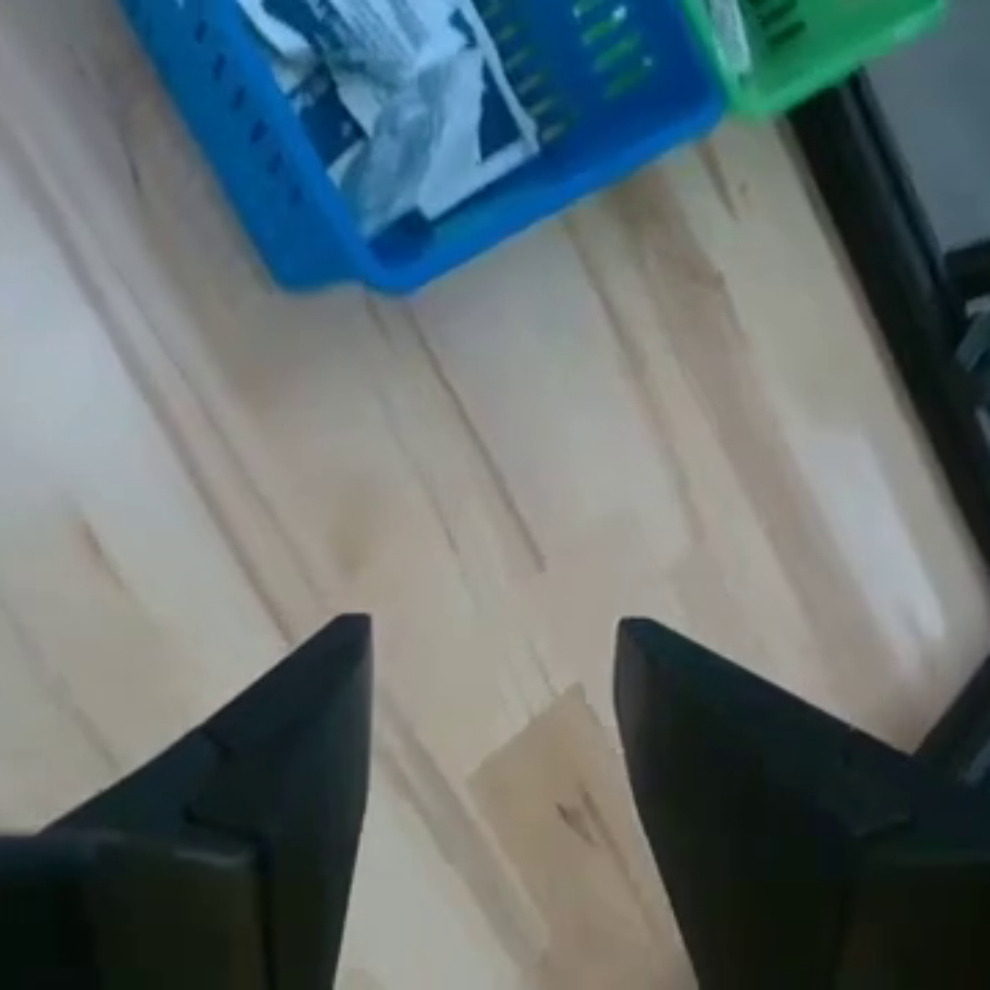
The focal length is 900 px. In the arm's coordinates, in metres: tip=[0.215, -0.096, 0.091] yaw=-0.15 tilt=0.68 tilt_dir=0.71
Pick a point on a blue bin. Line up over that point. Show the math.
Blue bin: pixel (614, 81)
Going straight down, the gripper lands at: (246, 636)
Offset right in the picture ≈ 0.079 m
Offset up in the picture ≈ 0.138 m
Picture right, in the arm's axes = (cos(yaw), sin(yaw)) = (cos(-0.15), sin(-0.15)) = (0.989, -0.149)
Picture up, in the arm's axes = (-sin(yaw), cos(yaw)) = (0.149, 0.989)
Move = offset right · picture right + offset up · picture up = 0.079 · (0.989, -0.149) + 0.138 · (0.149, 0.989) = (0.099, 0.125) m
Goal = tip + move = (0.215, -0.096) + (0.099, 0.125) = (0.314, 0.029) m
Distance to move = √(0.099² + 0.125²) = 0.159 m
Lined up to begin with (within 0.02 m)? 0.159 ≥ 0.02, so no
